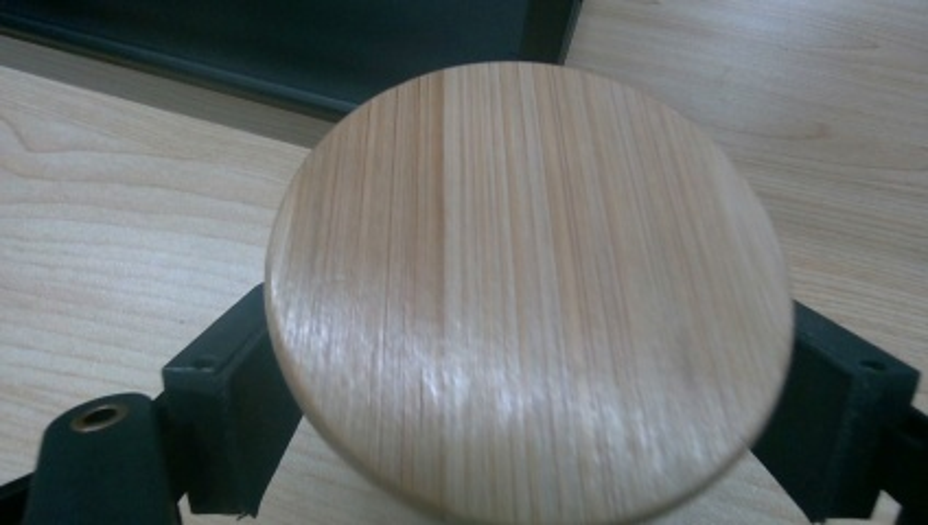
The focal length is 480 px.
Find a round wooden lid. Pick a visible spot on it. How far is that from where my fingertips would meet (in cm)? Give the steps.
Where the fingertips would meet: at (500, 289), depth ≈ 11.2 cm
Round wooden lid: at (526, 296), depth ≈ 5.8 cm
Ahead = object depth - fingertip depth = 5.8 - 11.2 = -5.4 cm
Right of the fingertips ≈ -0.1 cm
Down from the fingertips ≈ -0.2 cm
Distance = sqrt(ahead^2 + right^2 + down^2) = sqrt((-5.4)^2 + (-0.1)^2 + (-0.2)^2) = 5.4 cm
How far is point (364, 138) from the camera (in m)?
0.07
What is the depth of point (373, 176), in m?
0.07
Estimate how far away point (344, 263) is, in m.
0.06
